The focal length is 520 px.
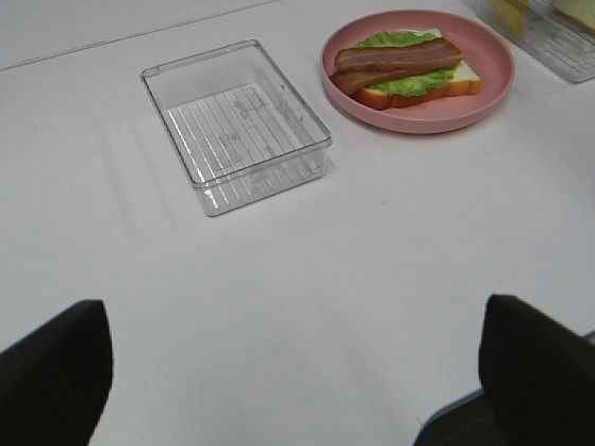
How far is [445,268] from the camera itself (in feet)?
1.422

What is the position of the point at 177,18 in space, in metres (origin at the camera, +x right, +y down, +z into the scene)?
(-0.163, -0.277, 0.702)

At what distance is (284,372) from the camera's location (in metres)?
0.383

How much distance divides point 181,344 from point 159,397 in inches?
1.60

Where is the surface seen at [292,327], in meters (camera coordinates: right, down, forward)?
(-0.004, 0.079, 0.405)

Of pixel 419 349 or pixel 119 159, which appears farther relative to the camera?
pixel 119 159

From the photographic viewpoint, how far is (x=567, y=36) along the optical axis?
0.557 m

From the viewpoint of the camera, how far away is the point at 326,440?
13.90 inches

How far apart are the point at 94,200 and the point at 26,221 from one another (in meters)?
0.061

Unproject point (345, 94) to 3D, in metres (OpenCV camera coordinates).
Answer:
(0.051, -0.137, 0.554)

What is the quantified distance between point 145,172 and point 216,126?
0.306 ft

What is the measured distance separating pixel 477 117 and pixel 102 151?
38.2 cm

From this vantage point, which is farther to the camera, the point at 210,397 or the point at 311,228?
the point at 311,228

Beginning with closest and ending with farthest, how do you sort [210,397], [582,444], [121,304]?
[582,444] < [210,397] < [121,304]

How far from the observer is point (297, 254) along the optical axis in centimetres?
44.8

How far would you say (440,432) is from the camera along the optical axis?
40.0 centimetres

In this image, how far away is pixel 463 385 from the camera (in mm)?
372

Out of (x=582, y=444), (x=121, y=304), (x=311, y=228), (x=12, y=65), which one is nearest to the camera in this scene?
(x=582, y=444)

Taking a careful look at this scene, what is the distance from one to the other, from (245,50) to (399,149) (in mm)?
205

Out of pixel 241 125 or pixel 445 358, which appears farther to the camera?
pixel 241 125

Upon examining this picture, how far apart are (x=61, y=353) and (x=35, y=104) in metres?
0.579

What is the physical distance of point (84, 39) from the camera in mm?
676

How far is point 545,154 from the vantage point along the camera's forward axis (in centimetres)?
51.3
